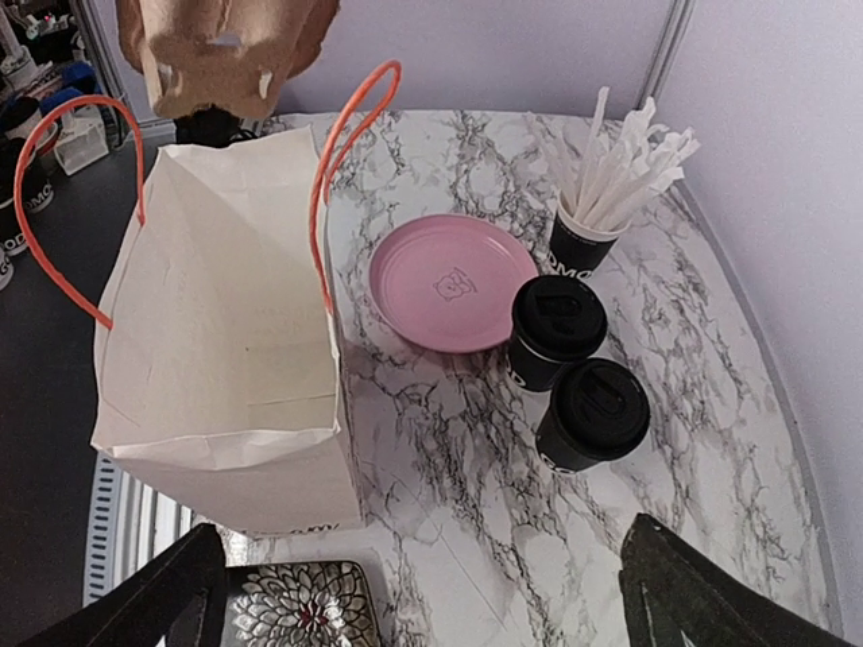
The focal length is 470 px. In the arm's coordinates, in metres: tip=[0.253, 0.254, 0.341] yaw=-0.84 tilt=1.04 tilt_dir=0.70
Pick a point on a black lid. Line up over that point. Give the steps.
Black lid: pixel (558, 316)
Going straight down, the gripper lands at: (400, 583)
Gap right in the image ≈ 0.132 m
Gap up in the image ≈ 0.208 m
Image right, in the arm's axes = (cos(yaw), sin(yaw)) = (cos(-0.84), sin(-0.84)) = (0.667, -0.745)
Image up, in the arm's axes = (-sin(yaw), cos(yaw)) = (0.745, 0.667)
Move = gap right · image right + gap up · image up = 0.132 · (0.667, -0.745) + 0.208 · (0.745, 0.667) = (0.243, 0.040) m
New position = tip + move = (0.253, 0.254) + (0.243, 0.040) = (0.496, 0.294) m
Distance to move = √(0.243² + 0.040²) = 0.246 m
Lined up before the move (within 0.02 m)? 0.246 ≥ 0.02, so no
